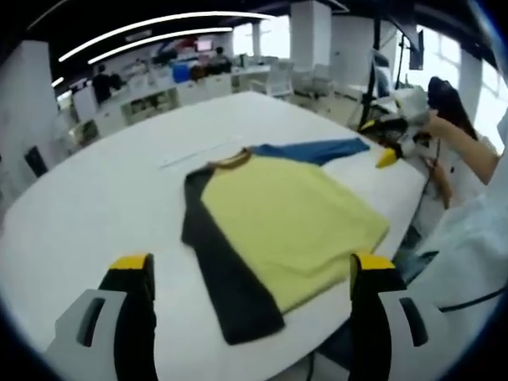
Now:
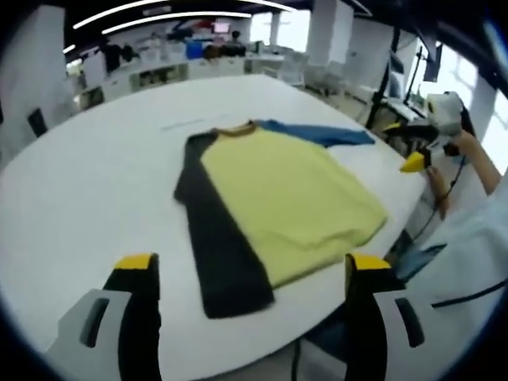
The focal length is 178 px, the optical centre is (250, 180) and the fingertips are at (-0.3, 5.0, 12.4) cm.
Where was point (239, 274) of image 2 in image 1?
[250, 305]
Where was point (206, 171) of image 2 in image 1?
[207, 210]
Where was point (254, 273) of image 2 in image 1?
[263, 302]
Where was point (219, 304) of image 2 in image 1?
[236, 332]
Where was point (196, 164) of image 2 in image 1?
[197, 203]
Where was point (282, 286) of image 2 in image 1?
[291, 311]
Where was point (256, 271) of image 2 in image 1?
[266, 300]
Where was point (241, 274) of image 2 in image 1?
[252, 305]
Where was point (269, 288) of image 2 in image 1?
[279, 314]
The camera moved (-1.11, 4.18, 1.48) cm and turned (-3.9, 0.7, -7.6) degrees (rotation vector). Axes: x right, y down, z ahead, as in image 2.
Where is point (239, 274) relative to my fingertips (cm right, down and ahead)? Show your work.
In image 1: (250, 305)
Lens distortion: too large to triangulate
Estimated depth ≈ 20.4 cm
Right of the camera ≈ -1.4 cm
Down from the camera ≈ 11.9 cm
From the fingertips = (right, down, depth) − fingertips = (-1.4, 11.9, 20.4) − (-0.3, 5.0, 12.4) = (-1.1, 6.9, 8.0) cm
Between the fingers? no
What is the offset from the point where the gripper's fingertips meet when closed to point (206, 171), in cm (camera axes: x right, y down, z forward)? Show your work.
In image 1: (207, 210)
Lens distortion: small
Without the rotation = (207, 210) rotated by (3.9, -0.7, 7.6) degrees = (202, 192)
Disparity in y = 192 − 171 = 21 px
Pixels from centre = 192 − 180 = 12 px
Depth = (focal length × move down − pixels from centre × move ahead) / disparity = (178 × 4.18 − 12 × 1.48) / 21 = (744.04 − 17.76) / 21 = 726.28 / 21 = 34.6 cm
Right of the camera ≈ -8.7 cm
Down from the camera ≈ -1.7 cm
From the fingertips = (right, down, depth) − fingertips = (-8.7, -1.7, 34.6) − (-0.3, 5.0, 12.4) = (-8.4, -6.7, 22.2) cm
Between the fingers? no
